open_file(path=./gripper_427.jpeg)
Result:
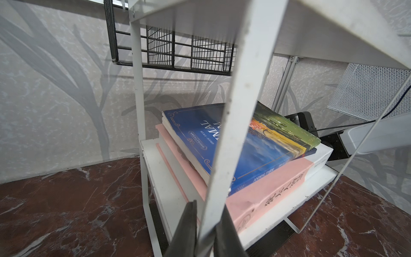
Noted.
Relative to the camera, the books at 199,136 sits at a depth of 0.180 metres.
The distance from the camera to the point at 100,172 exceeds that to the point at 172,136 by 0.212 metres.
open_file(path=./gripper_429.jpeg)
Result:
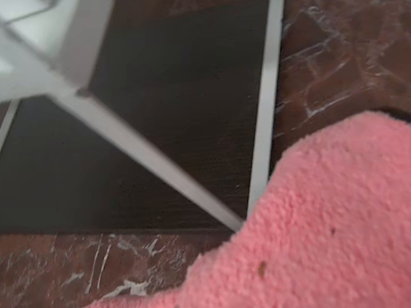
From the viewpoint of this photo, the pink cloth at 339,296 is 0.069 metres away.
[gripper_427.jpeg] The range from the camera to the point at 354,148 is 0.338 metres.
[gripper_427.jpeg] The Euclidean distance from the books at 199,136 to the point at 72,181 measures 0.396 metres.
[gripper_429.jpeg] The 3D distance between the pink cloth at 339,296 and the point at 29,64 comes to 0.099 metres.
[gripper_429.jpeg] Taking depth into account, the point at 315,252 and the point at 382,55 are 0.236 metres apart.
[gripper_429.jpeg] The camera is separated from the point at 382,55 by 0.265 metres.
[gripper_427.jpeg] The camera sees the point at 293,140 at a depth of 0.213 metres.
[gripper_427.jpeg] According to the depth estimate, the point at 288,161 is 0.180 metres from the camera.
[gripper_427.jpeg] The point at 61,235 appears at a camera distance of 0.267 metres.
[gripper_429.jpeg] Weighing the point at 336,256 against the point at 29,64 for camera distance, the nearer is the point at 336,256.
